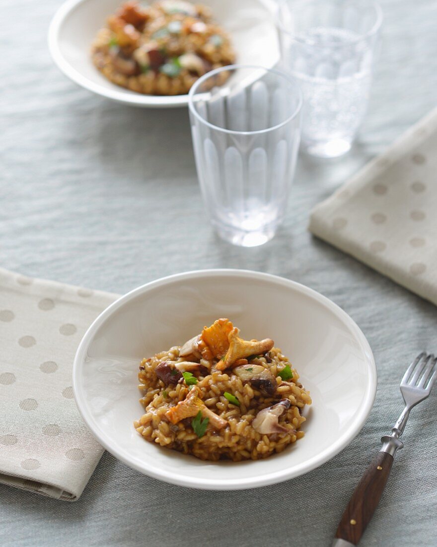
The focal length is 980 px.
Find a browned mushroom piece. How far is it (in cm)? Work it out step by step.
Position in the image: (271, 419)
Edge pixels: (257, 432), (289, 401)
Size in the image = √((289 − 257)² + (432 − 401)²) = 45 px
Physical size ≈ 3.1 cm
Distance from the camera = focal length × physical size / size in the image = 980 × 3.1 / 45 = 67.5 cm
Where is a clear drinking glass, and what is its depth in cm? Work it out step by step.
Position in the image: (246, 148)
Edge pixels: (244, 66), (246, 245)
Size in the image = √((246 − 244)² + (245 − 66)²) = 179 px
Physical size ≈ 16.4 cm
Distance from the camera = focal length × physical size / size in the image = 980 × 16.4 / 179 = 89.8 cm
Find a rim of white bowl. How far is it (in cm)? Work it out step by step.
Position in the image: (247, 481)
Edge pixels: (72, 387), (374, 395)
Size in the image = √((374 − 72)² + (395 − 387)²) = 302 px
Physical size ≈ 20.8 cm
Distance from the camera = focal length × physical size / size in the image = 980 × 20.8 / 302 = 67.5 cm
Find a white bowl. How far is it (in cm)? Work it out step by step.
Position in the image: (256, 318)
Edge pixels: (73, 370), (375, 370)
Size in the image = 375 − 73 = 302 px
Physical size ≈ 22.9 cm
Distance from the camera = focal length × physical size / size in the image = 980 × 22.9 / 302 = 74.3 cm
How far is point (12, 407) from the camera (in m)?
0.77
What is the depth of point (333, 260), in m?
0.91
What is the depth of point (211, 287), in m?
0.79
